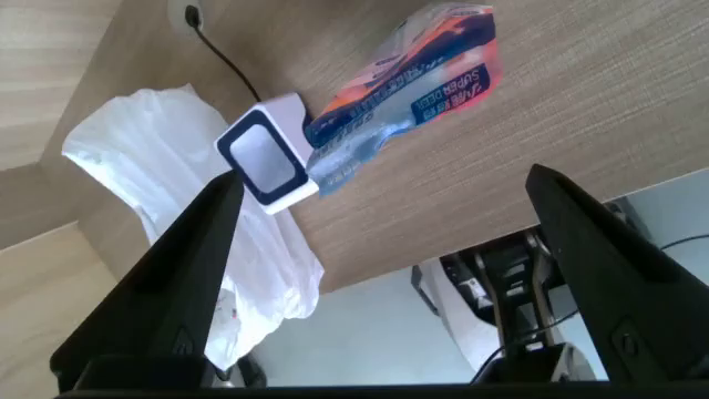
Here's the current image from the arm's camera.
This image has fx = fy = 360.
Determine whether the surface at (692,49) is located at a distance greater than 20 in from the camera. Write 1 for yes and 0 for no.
0
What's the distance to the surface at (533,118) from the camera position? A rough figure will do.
12 in
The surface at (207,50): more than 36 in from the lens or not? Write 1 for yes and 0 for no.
0
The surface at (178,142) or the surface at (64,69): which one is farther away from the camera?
the surface at (64,69)
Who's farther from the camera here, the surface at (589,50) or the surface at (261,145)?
the surface at (261,145)
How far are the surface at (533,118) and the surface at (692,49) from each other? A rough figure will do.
4 in
